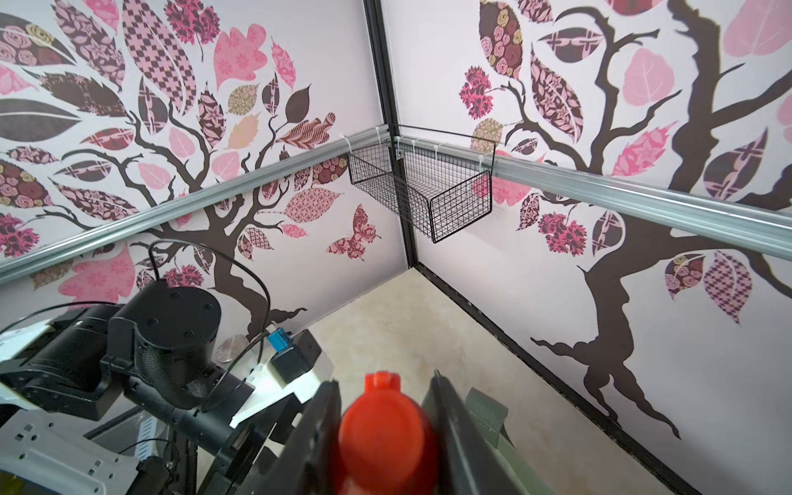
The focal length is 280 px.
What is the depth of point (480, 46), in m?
0.48
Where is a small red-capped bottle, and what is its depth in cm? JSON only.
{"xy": [386, 452], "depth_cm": 6.7}
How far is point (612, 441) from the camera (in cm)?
49.3
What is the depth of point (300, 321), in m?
0.90
